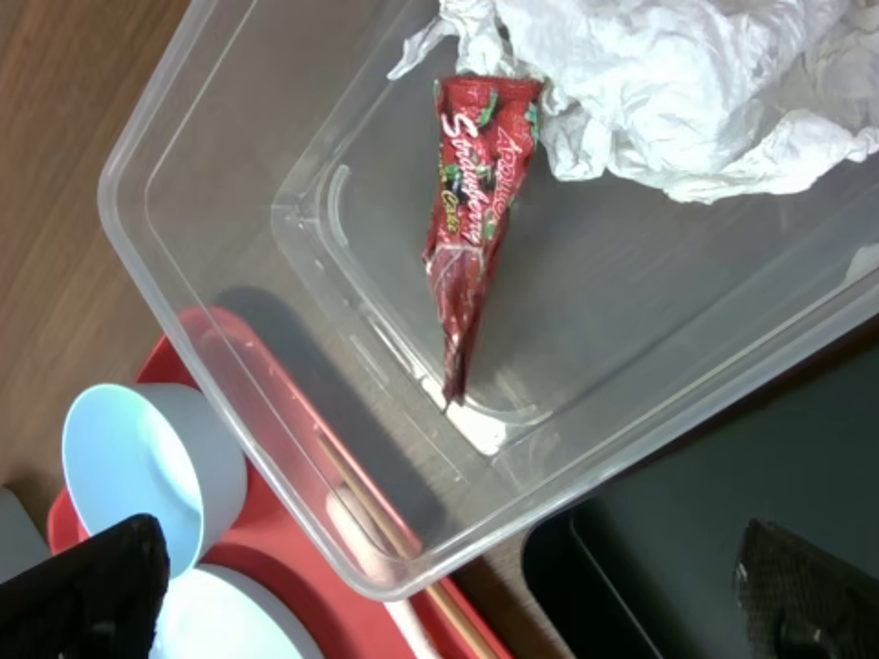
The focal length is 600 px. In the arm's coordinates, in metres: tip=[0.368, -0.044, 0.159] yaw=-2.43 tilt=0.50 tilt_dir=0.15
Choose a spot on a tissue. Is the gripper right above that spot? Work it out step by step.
Tissue: at (715, 97)
Where the gripper would land: (624, 351)
Error right in the image ≈ 0.031 m
Error up in the image ≈ 0.082 m
Image right, in the arm's axes = (cos(yaw), sin(yaw)) = (cos(-2.43), sin(-2.43)) = (-0.757, -0.653)
Image up, in the arm's axes = (-sin(yaw), cos(yaw)) = (0.653, -0.757)
Move = error right × image right + error up × image up = 0.031 × (-0.757, -0.653) + 0.082 × (0.653, -0.757) = (0.030, -0.082) m
Target = tip + move = (0.368, -0.044) + (0.030, -0.082) = (0.398, -0.126) m
Length of the move = √(0.030² + (-0.082)²) = 0.087 m
Lined up (within 0.02 m)? 0.087 ≥ 0.02, so no
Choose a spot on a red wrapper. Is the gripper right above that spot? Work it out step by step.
Red wrapper: at (486, 107)
Where the gripper would land: (624, 351)
Error right in the image ≈ -0.050 m
Error up in the image ≈ 0.095 m
Image right, in the arm's axes = (cos(yaw), sin(yaw)) = (cos(-2.43), sin(-2.43)) = (-0.757, -0.653)
Image up, in the arm's axes = (-sin(yaw), cos(yaw)) = (0.653, -0.757)
Move = error right × image right + error up × image up = -0.050 × (-0.757, -0.653) + 0.095 × (0.653, -0.757) = (0.100, -0.039) m
Target = tip + move = (0.368, -0.044) + (0.100, -0.039) = (0.468, -0.083) m
Length of the move = √(0.100² + (-0.039)²) = 0.107 m
Lined up (within 0.02 m)? 0.107 ≥ 0.02, so no
